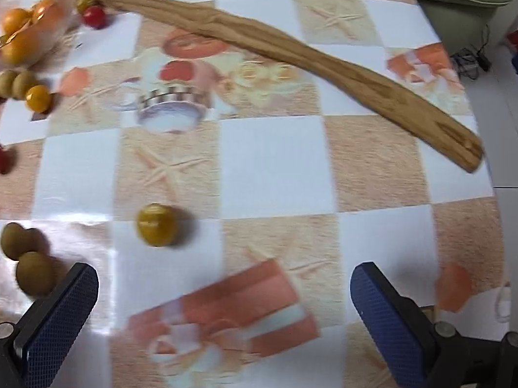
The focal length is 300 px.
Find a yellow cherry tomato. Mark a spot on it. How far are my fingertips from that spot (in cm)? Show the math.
Where the fingertips would meet: pixel (225, 263), depth ≈ 12.9 cm
Yellow cherry tomato: pixel (158, 226), depth ≈ 15.1 cm
Ahead = object depth − fingertip depth = 15.1 − 12.9 = 2.2 cm
Right of the fingertips ≈ -3.4 cm
Down from the fingertips ≈ -1.3 cm
Straight-line distance = √(ahead² + right² + down²) = √(2.2² + (-3.4)² + (-1.3)²) = 4.3 cm
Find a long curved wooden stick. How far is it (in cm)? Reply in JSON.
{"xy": [372, 90], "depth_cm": 17.3}
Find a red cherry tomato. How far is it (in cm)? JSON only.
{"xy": [93, 15], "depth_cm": 22.0}
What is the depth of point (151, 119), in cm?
19.3
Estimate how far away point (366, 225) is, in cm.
15.7
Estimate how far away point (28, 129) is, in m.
0.203
